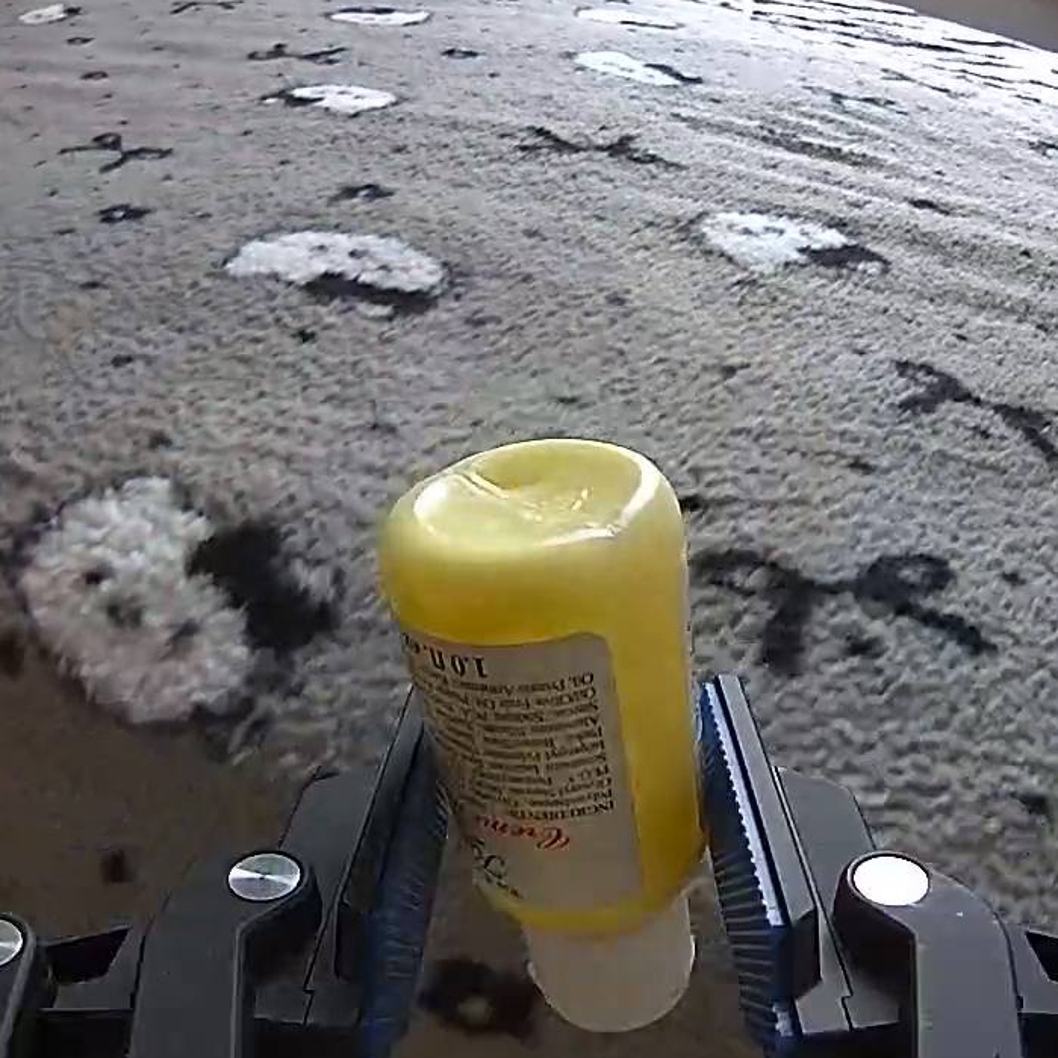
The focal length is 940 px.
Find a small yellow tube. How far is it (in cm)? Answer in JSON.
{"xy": [532, 565], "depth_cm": 8.4}
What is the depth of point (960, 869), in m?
0.189
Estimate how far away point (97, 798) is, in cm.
20.7
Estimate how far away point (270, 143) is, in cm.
49.3
